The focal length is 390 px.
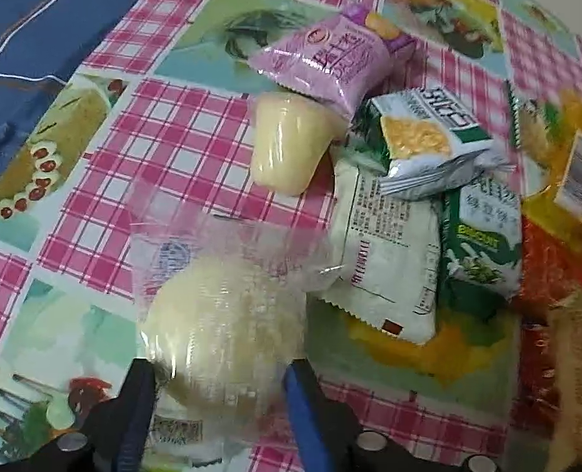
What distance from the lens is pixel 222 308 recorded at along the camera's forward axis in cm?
11.7

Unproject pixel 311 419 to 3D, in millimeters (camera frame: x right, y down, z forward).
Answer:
(6, 44, 86)

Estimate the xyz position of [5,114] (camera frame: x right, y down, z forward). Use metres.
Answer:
(-0.167, -0.080, 0.178)

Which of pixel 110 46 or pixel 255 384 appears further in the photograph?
pixel 110 46

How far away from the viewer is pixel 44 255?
0.150m

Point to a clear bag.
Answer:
(219, 330)

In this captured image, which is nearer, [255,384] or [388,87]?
[255,384]

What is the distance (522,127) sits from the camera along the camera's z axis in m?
0.226

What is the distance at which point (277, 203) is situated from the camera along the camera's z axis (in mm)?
180

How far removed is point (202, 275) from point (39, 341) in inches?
3.31

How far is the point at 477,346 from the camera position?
0.168 meters

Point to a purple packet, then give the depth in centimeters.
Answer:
(335, 59), 18.4 centimeters

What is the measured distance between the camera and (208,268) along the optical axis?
0.410ft

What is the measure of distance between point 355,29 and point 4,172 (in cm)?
21.1

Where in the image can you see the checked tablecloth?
(119, 193)

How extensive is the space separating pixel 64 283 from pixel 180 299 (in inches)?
2.79

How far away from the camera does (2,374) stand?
12.4 cm

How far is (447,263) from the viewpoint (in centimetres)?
16.0

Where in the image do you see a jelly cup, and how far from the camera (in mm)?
[285,147], 162 mm

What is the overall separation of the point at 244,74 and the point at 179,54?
0.044m

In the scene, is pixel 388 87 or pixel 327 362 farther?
pixel 388 87
